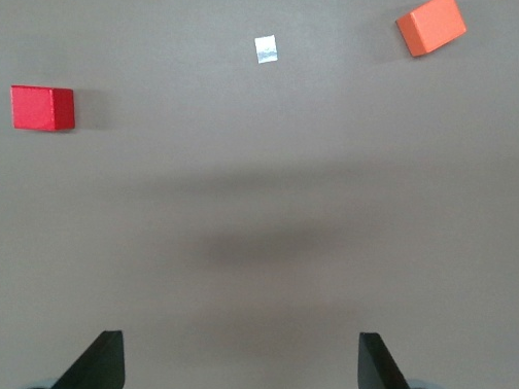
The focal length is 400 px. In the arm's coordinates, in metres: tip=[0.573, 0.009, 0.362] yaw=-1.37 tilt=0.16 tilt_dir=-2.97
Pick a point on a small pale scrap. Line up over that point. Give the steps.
Small pale scrap: at (266, 49)
Spot straight below the gripper: (261, 168)
Offset right in the image ≈ 0.009 m
Offset up in the image ≈ 0.146 m
Image right, in the arm's axes = (cos(yaw), sin(yaw)) = (cos(-1.37), sin(-1.37)) = (0.199, -0.980)
Image up, in the arm's axes = (-sin(yaw), cos(yaw)) = (0.980, 0.199)
Move = offset right × image right + offset up × image up = 0.009 × (0.199, -0.980) + 0.146 × (0.980, 0.199) = (0.145, 0.020) m
Goal = tip + move = (0.573, 0.009) + (0.145, 0.020) = (0.718, 0.029) m
Distance to move = √(0.145² + 0.020²) = 0.146 m
Lined up before the move (within 0.02 m)? 0.146 ≥ 0.02, so no
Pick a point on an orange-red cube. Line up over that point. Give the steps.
Orange-red cube: at (431, 24)
Spot straight below the gripper: (261, 168)
Offset right in the image ≈ 0.194 m
Offset up in the image ≈ 0.168 m
Image right, in the arm's axes = (cos(yaw), sin(yaw)) = (cos(-1.37), sin(-1.37)) = (0.199, -0.980)
Image up, in the arm's axes = (-sin(yaw), cos(yaw)) = (0.980, 0.199)
Move = offset right × image right + offset up × image up = 0.194 × (0.199, -0.980) + 0.168 × (0.980, 0.199) = (0.203, -0.157) m
Goal = tip + move = (0.573, 0.009) + (0.203, -0.157) = (0.776, -0.148) m
Distance to move = √(0.203² + (-0.157)²) = 0.257 m
Lined up before the move (within 0.02 m)? 0.257 ≥ 0.02, so no
